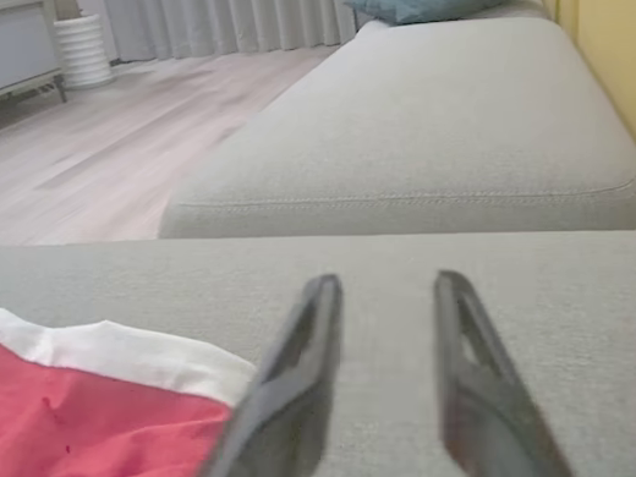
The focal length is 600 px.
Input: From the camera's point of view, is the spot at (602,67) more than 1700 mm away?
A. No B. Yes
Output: A. No
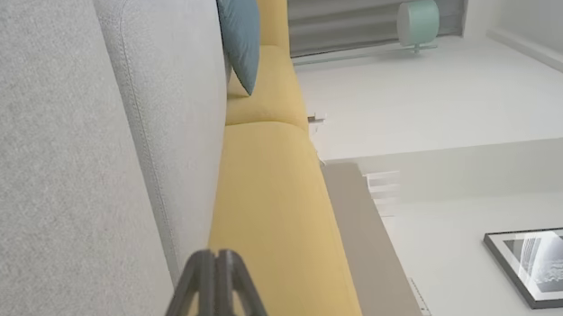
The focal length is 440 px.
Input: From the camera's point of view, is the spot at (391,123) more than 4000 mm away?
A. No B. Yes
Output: A. No
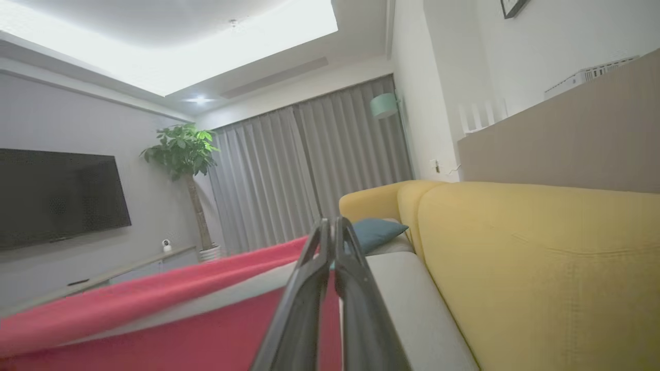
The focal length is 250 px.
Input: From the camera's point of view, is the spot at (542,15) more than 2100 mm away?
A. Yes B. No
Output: B. No
